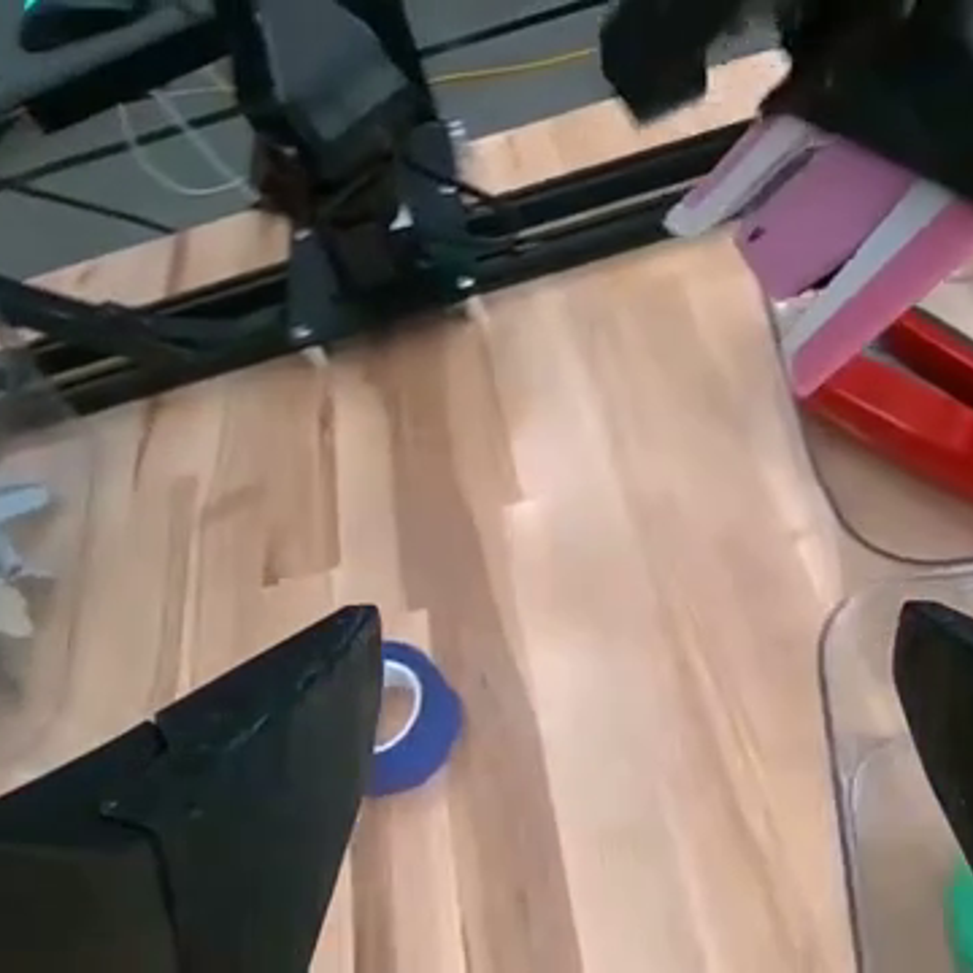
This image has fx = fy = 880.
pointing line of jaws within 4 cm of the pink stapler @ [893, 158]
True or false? False
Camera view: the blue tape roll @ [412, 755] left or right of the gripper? left
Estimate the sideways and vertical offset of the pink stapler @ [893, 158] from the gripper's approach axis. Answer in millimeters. right by 59 / up by 56
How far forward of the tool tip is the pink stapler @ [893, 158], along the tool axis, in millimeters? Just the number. 108
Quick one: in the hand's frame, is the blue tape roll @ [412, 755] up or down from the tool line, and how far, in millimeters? down by 176
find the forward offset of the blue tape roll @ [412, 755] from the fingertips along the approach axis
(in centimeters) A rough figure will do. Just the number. 21
